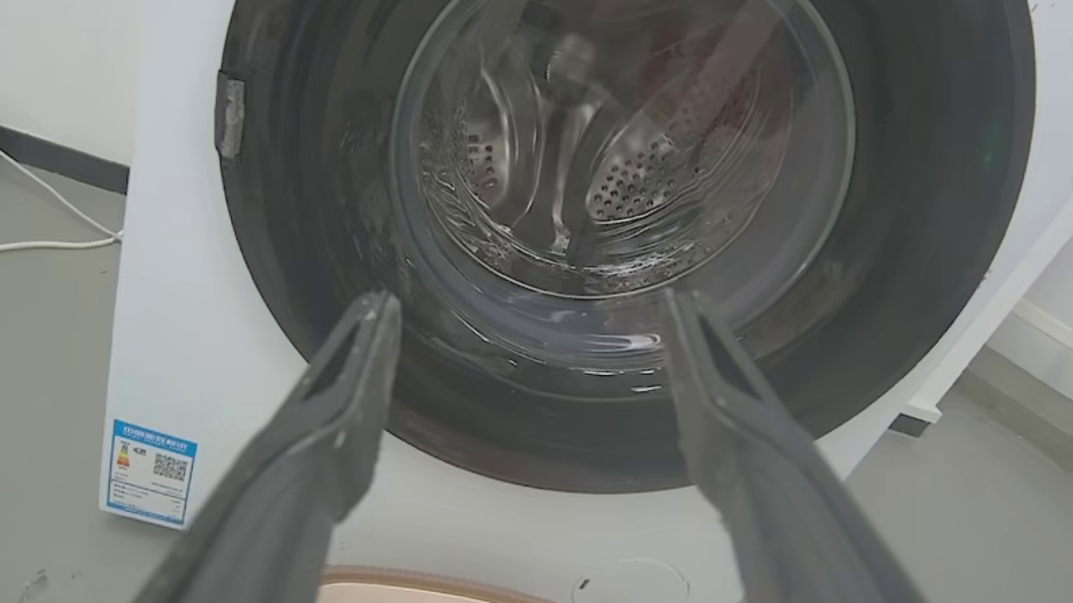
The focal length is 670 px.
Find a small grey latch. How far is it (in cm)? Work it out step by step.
Pixel: (230, 122)
Endpoints: (230, 159), (232, 79)
Size in pixels = sqrt((232 - 230)^2 + (159 - 79)^2) = 80 px
Real size: about 4.6 cm
Distance from the camera = focal length * real size / size in pixels = 670 * 4.6 / 80 = 38.5 cm
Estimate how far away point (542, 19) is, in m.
0.43
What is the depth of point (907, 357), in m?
0.46
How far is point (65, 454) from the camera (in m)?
0.66
